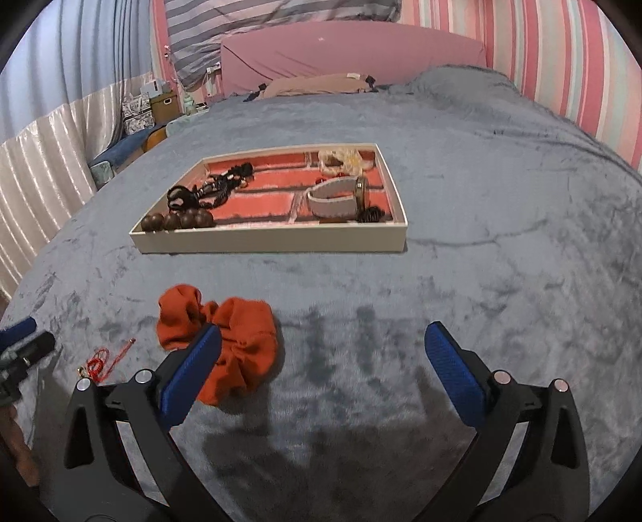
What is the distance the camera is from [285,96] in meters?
1.182

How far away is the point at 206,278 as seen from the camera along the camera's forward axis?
230mm

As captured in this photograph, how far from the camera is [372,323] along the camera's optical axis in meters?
0.185

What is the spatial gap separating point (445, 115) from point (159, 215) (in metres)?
0.990

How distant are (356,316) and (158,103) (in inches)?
88.39

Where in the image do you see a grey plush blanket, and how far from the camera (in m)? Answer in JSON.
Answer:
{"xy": [501, 169], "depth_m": 0.389}

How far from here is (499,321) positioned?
0.170 m

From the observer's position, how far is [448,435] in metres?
0.114

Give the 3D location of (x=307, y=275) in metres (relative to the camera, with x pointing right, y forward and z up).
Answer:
(-0.013, 0.226, -0.018)

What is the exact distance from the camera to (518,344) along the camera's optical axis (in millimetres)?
150

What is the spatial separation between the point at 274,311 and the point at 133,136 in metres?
1.982

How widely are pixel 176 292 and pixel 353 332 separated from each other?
0.132m

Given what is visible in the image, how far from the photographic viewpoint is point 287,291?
0.213 m

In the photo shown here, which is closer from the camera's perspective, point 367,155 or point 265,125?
point 367,155

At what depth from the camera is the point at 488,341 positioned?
0.524 feet

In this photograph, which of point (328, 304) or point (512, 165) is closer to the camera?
point (328, 304)

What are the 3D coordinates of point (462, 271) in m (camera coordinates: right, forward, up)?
(0.139, 0.216, -0.016)

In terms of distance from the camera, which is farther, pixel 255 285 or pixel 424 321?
pixel 255 285
